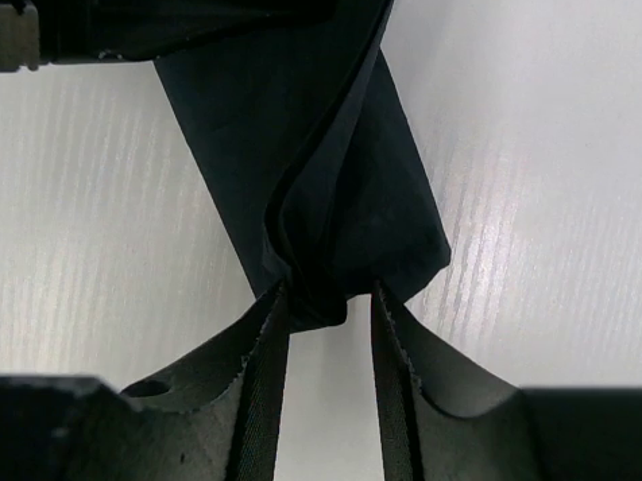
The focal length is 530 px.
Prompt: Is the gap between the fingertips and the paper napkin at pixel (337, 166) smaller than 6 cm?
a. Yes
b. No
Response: a

